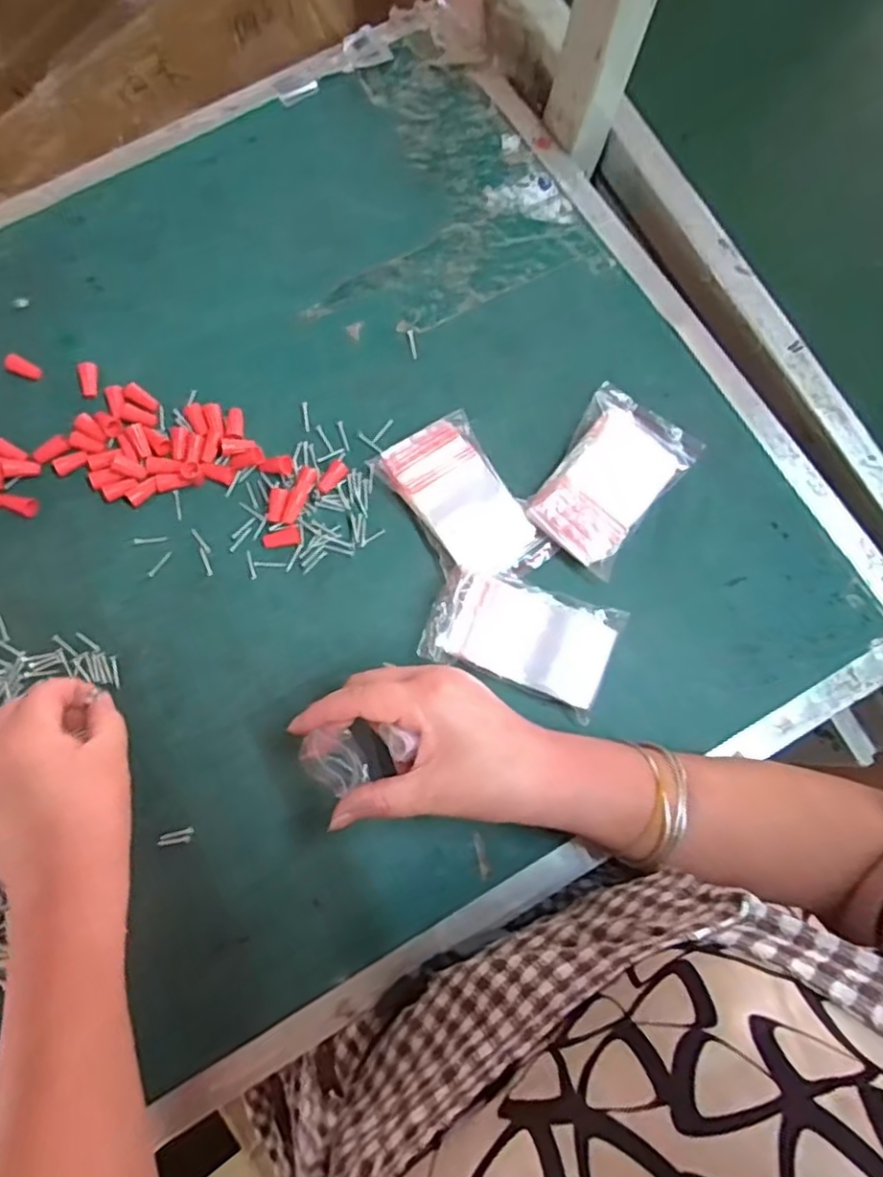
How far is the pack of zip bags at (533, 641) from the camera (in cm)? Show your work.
Edge pixels: (434, 603), (608, 664)
True size ≈ 11.1 cm
Size in the image = √((608 − 434)² + (664 − 603)²) = 184 px
Focal length ≈ 670 px
Depth = focal length × true size / size in the image = 670 × 11.1 / 184 = 40.4 cm
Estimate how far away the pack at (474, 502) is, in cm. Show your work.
Edge pixels: (417, 431), (511, 572)
True size ≈ 10.8 cm
Size in the image = √((511 − 417)² + (572 − 431)²) = 169 px
Depth = focal length × true size / size in the image = 670 × 10.8 / 169 = 42.8 cm
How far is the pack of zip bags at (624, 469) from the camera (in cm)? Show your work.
Edge pixels: (654, 413), (563, 551)
True size ≈ 10.4 cm
Size in the image = √((654 − 563)² + (551 − 413)²) = 165 px
Depth = focal length × true size / size in the image = 670 × 10.4 / 165 = 42.2 cm
